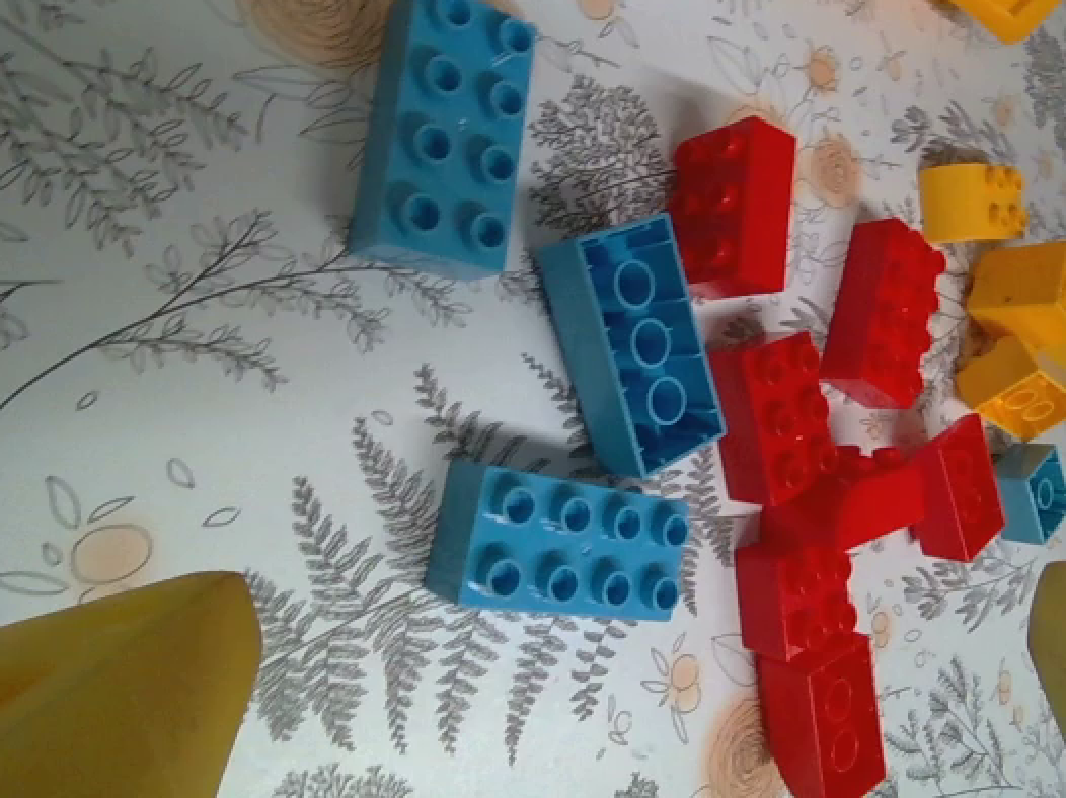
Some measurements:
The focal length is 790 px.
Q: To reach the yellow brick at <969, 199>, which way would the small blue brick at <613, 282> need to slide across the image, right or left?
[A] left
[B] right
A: [B]
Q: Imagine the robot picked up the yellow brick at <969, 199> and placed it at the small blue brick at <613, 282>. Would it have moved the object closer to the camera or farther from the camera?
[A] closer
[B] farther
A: [A]
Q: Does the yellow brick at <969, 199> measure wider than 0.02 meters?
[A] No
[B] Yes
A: [B]
